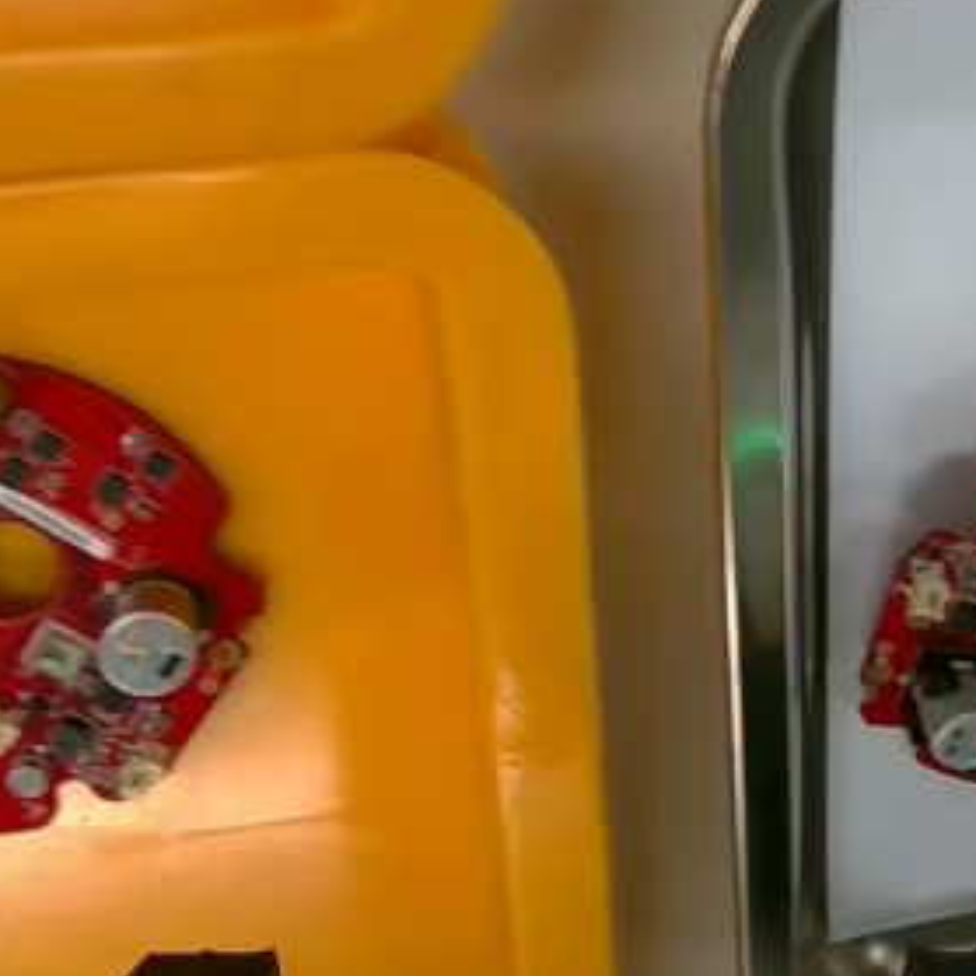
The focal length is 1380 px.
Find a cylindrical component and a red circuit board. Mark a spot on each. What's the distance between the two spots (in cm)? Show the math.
Cylindrical component: pixel (148, 638), depth ≈ 23.6 cm
Red circuit board: pixel (110, 498), depth ≈ 24.6 cm
Difference in the image plane ≈ 2.5 cm
Depth difference = 24.6 - 23.6 = 1.0 cm
Distance = √(difference in the image plane² + depth difference²) = √(2.5² + 1.0²) = 2.7 cm
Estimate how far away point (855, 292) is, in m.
0.252
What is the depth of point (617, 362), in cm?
25.4
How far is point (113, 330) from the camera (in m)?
0.239
